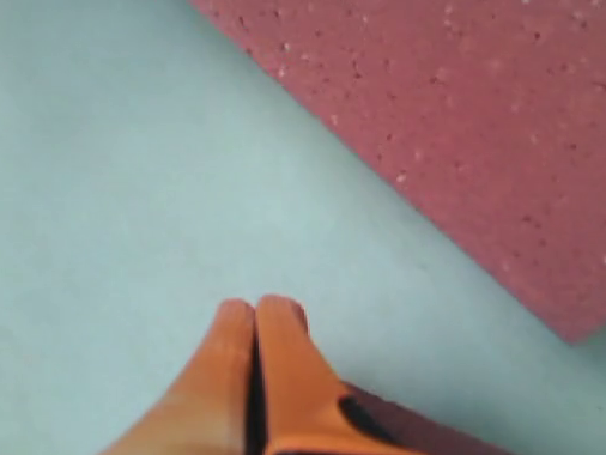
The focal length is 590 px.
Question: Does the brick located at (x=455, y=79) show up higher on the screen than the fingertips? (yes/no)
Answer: yes

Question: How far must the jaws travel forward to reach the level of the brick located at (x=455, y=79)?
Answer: about 0.031 meters

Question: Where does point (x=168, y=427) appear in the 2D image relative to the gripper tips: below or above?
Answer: below

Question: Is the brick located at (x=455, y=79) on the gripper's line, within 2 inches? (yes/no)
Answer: no

